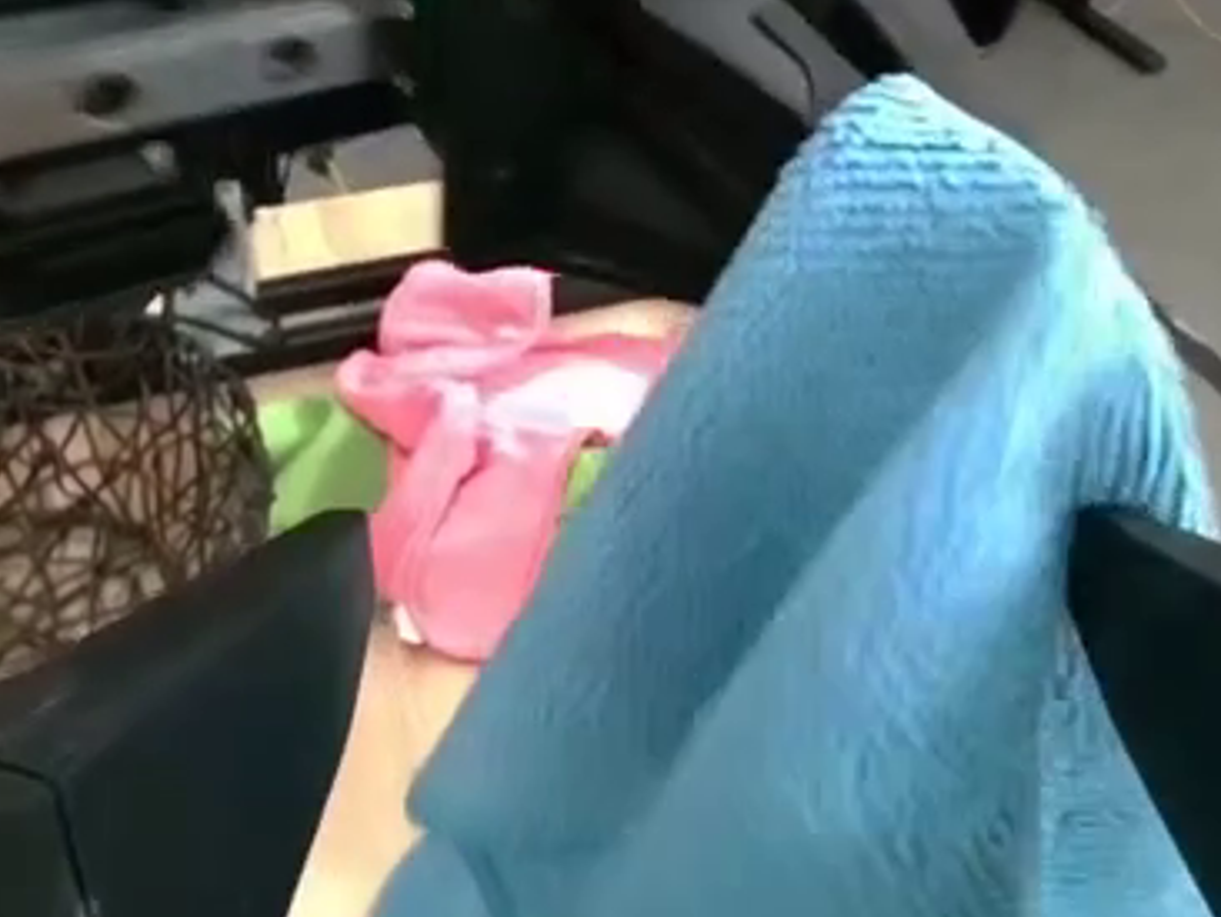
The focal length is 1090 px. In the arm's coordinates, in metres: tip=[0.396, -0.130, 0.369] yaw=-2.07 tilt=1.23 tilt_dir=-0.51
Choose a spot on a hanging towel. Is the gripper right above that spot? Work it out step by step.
Hanging towel: at (882, 535)
Where the gripper would land: (737, 599)
Error right in the picture ~ 0.013 m
Error up in the picture ~ 0.001 m
Picture right, in the arm's axes = (cos(yaw), sin(yaw)) = (cos(-2.07), sin(-2.07)) = (-0.479, -0.878)
Picture up, in the arm's axes = (-sin(yaw), cos(yaw)) = (0.878, -0.479)
Move = error right * picture right + error up * picture up = 0.013 * (-0.479, -0.878) + 0.001 * (0.878, -0.479) = (-0.005, -0.012) m
New position = tip + move = (0.396, -0.130) + (-0.005, -0.012) = (0.391, -0.142) m
Distance to move = sqrt((-0.005)**2 + (-0.012)**2) = 0.013 m
Lined up (within 0.02 m)? 0.013 < 0.02, so yes
